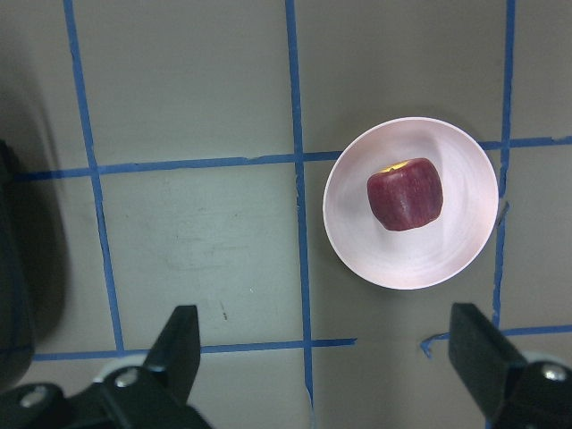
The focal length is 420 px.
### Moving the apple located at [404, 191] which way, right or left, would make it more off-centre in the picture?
right

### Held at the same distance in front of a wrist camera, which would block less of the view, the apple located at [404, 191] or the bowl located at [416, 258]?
the apple

